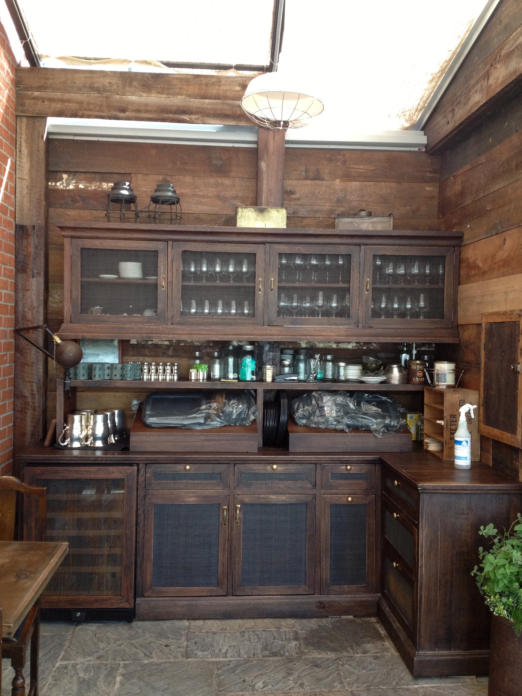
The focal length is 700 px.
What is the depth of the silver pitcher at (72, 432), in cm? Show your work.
Endpoints: (74, 412), (74, 448)
Real size: about 21.0 cm
Apparent size = 448 - 412 = 36 px
Depth = focal length * real size / apparent size = 700 * 21.0 / 36 = 408.3 cm
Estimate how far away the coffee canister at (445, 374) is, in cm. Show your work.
Endpoints: (444, 361), (444, 387)
Real size: about 15.8 cm
Apparent size = 387 - 361 = 26 px
Depth = focal length * real size / apparent size = 700 * 15.8 / 26 = 425.4 cm
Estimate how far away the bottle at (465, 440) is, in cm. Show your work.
Endpoints: (467, 403), (460, 469)
Real size: about 34.3 cm
Apparent size = sqrt((467 - 460)^2 + (469 - 403)^2) = 66 px
Depth = focal length * real size / apparent size = 700 * 34.3 / 66 = 363.8 cm
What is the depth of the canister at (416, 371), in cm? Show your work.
Endpoints: (416, 360), (416, 383)
Real size: about 14.5 cm
Apparent size = 383 - 360 = 23 px
Depth = focal length * real size / apparent size = 700 * 14.5 / 23 = 441.3 cm
